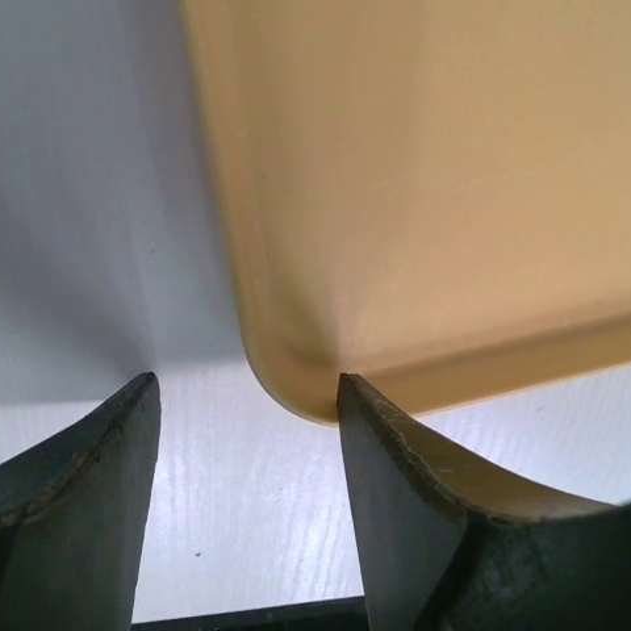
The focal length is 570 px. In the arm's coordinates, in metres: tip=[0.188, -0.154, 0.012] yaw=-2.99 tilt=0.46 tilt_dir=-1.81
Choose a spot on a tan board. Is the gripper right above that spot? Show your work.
Tan board: pixel (512, 170)
Where the gripper would land: (243, 371)
Offset right in the picture: about 0.068 m
Offset up in the picture: about 0.053 m
Picture right, in the arm's axes = (cos(yaw), sin(yaw)) = (cos(-2.99), sin(-2.99)) = (-0.989, -0.151)
Picture up, in the arm's axes = (-sin(yaw), cos(yaw)) = (0.151, -0.989)
Move = offset right * picture right + offset up * picture up = 0.068 * (-0.989, -0.151) + 0.053 * (0.151, -0.989) = (-0.059, -0.063) m
Target = tip + move = (0.188, -0.154) + (-0.059, -0.063) = (0.129, -0.217) m
Length of the move = sqrt((-0.059)^2 + (-0.063)^2) = 0.086 m
Lined up (within 0.02 m)? 0.086 >= 0.02, so no
